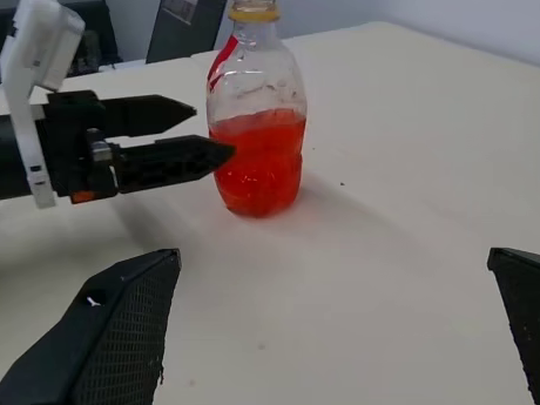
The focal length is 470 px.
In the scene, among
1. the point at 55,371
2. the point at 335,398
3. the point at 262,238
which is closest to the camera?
the point at 55,371

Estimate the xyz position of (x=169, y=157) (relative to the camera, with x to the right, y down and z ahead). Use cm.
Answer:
(-6.0, -2.7, 28.2)

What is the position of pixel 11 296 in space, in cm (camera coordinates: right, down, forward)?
(-16.2, 5.9, 29.2)

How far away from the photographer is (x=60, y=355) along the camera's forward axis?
2.48 inches

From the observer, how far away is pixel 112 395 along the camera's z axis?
0.07 metres

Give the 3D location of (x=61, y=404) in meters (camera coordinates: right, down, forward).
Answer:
(-0.026, 0.025, 0.057)

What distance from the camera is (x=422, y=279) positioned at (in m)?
0.29

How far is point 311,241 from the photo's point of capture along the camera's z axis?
13.13 inches

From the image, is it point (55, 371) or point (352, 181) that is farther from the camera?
point (352, 181)

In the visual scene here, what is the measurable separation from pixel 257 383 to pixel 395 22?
79.3 centimetres

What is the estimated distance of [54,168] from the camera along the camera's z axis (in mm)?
266

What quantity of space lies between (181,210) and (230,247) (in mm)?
60

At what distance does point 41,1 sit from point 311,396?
235 millimetres

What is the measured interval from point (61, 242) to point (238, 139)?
0.15 m

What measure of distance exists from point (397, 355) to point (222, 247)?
141mm

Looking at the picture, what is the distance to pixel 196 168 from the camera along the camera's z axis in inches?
11.75

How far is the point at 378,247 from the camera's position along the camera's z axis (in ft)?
1.07

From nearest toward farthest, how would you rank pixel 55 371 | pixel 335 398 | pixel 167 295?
1. pixel 55 371
2. pixel 167 295
3. pixel 335 398

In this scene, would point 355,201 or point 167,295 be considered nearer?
point 167,295

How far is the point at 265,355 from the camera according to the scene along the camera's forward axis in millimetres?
249

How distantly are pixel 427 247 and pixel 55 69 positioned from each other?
0.26 metres

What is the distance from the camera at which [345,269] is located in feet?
1.01

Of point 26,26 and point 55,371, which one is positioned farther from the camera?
point 26,26
